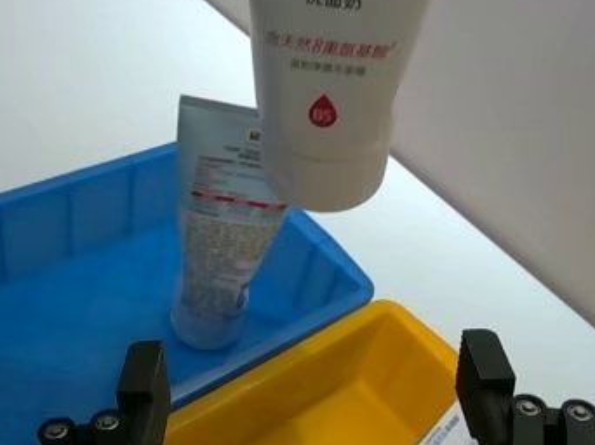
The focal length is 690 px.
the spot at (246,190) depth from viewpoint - 330 mm
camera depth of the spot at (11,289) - 444 mm
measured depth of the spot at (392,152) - 662 mm
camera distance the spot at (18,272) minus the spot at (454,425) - 135 mm
